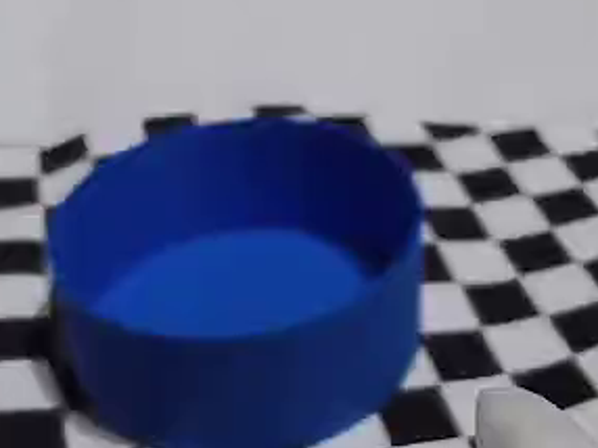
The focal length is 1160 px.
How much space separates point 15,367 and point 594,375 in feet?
0.529

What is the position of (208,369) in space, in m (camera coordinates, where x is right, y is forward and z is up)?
(-0.021, 0.266, -0.034)

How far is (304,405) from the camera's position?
10.89 inches

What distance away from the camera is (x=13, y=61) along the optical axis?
473mm

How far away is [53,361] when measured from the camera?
1.045 feet

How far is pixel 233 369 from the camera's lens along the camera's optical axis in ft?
0.871

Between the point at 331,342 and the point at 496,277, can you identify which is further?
the point at 496,277

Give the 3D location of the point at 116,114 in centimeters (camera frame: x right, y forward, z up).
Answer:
(-7.0, 42.9, 4.1)

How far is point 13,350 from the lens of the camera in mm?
320

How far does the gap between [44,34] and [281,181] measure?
0.190m

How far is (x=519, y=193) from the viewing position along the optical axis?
379 mm

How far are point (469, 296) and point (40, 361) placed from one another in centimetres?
12.6

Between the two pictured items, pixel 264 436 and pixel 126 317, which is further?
pixel 126 317

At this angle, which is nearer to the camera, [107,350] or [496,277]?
[107,350]

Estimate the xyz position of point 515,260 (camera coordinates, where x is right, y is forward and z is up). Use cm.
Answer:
(6.6, 35.0, -1.1)

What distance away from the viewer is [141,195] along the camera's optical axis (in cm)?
34.4

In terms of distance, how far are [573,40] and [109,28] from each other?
20.0 centimetres

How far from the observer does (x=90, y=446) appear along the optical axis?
291mm

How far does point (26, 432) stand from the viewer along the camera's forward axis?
293mm

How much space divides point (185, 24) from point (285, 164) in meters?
0.163

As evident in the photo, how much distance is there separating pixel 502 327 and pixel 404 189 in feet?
0.164
